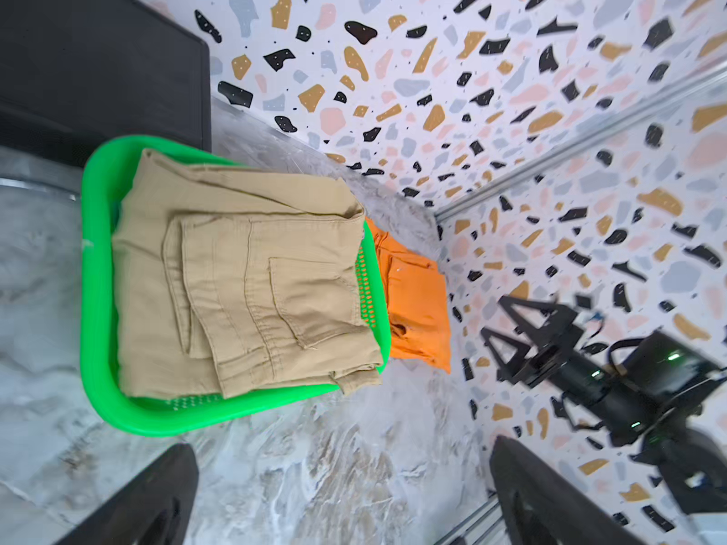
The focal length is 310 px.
> Compute the depth of the basket at x=138, y=415 in camera coordinates. Answer in centimeters. No need to be exact. Reply in plain English.
It's about 24 cm away.
> Determine the physical width of the cloth at x=235, y=243. Answer in centimeters. No need to be exact. Reply in plain English.
Best guess: 30 cm.
> Tell me the distance from the camera to the cloth at x=235, y=243. Answer in centimeters. No need to be exact. Reply in plain English.
Depth: 34 cm.
